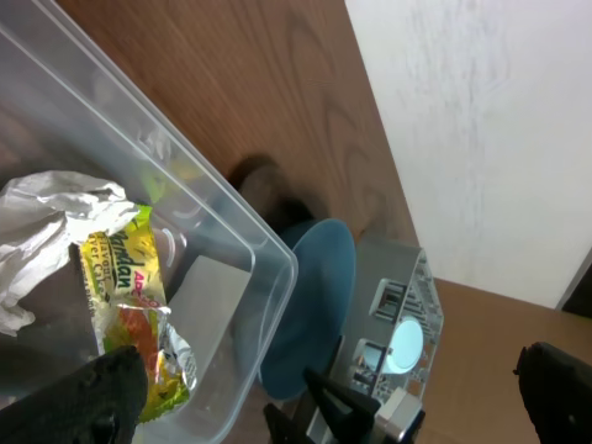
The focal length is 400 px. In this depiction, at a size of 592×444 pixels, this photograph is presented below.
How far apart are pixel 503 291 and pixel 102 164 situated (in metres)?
1.111

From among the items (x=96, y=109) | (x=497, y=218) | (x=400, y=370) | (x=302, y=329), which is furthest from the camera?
(x=497, y=218)

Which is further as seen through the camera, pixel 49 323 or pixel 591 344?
pixel 591 344

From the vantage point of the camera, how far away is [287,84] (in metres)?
0.401

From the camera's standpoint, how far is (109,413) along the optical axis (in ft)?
0.277

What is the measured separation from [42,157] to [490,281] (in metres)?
1.085

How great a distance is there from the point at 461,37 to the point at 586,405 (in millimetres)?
459

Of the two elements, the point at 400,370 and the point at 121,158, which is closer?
the point at 121,158

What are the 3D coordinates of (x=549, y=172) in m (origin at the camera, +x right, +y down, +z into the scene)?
(0.382, -0.075, 0.570)

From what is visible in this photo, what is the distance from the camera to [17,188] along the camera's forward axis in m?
0.203

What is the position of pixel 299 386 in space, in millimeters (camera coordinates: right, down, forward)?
(4, 186, 452)

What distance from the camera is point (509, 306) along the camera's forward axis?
3.581 feet

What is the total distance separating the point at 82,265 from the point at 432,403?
1061 millimetres

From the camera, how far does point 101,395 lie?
82mm

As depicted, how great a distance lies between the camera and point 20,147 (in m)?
0.218

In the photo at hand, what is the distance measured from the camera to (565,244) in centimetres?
73.4

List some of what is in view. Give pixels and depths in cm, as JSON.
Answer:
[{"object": "wrapper", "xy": [130, 308], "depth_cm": 21.4}]

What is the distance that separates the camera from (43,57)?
0.157 metres
